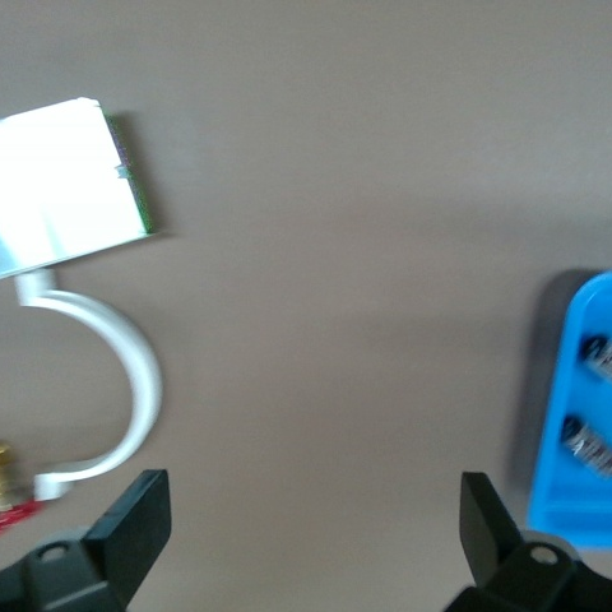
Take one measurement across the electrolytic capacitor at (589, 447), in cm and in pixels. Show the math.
True size: about 2.8 cm
Opposite edges: (579, 459), (600, 436)
Apparent size = sqrt((600 - 579)^2 + (459 - 436)^2) = 31 px
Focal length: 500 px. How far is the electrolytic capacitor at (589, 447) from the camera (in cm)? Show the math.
Distance = focal length * true size / apparent size = 500 * 2.8 / 31 = 45.2 cm
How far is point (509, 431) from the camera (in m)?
0.46
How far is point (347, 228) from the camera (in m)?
0.40
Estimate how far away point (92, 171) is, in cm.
34.6
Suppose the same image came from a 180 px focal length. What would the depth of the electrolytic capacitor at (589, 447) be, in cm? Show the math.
Distance = focal length * true size / apparent size = 180 * 2.8 / 31 = 16.3 cm
